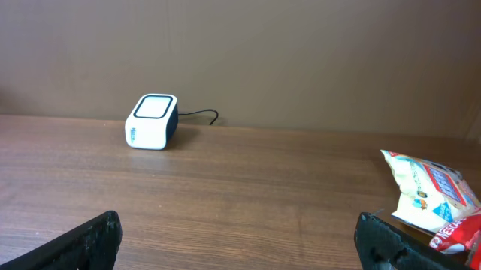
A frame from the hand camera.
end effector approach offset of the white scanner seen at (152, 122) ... 38.9 cm
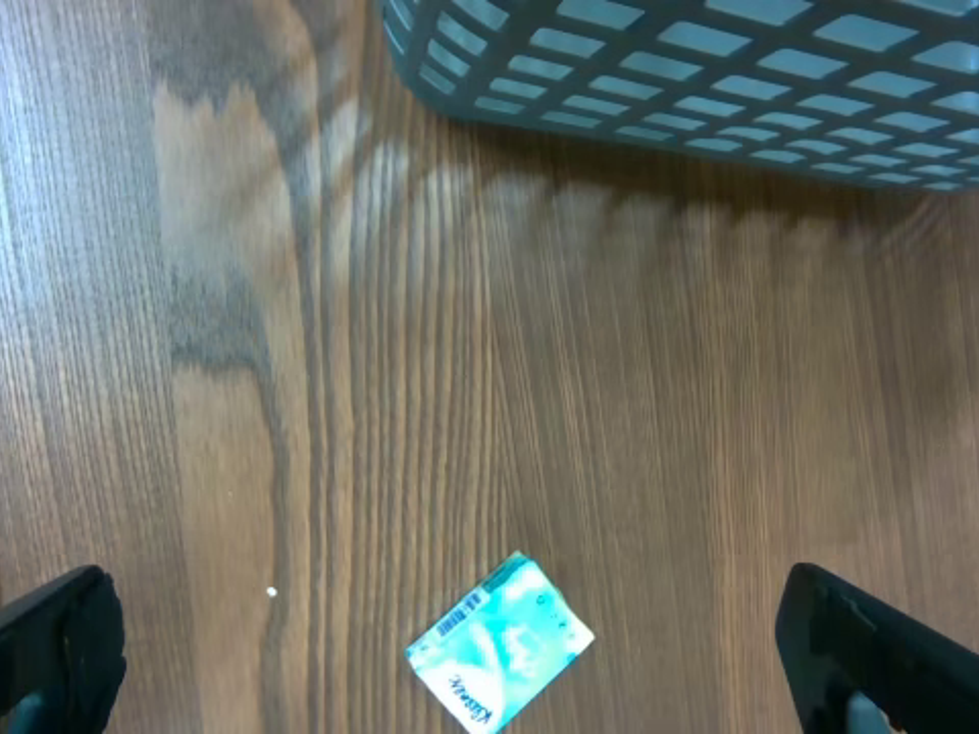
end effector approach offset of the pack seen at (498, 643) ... 14.9 cm
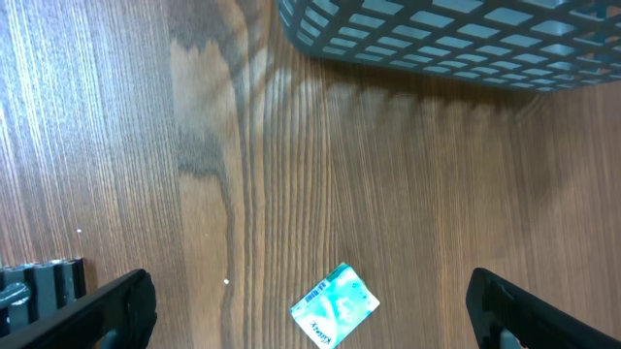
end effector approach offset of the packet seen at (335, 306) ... 14.8 cm
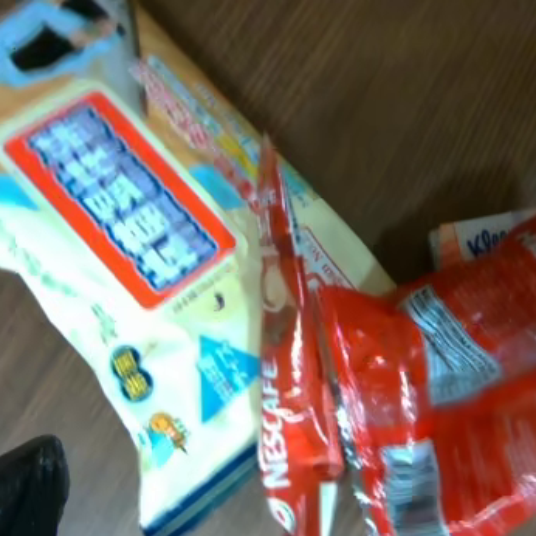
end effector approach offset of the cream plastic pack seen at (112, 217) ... 10.0 cm
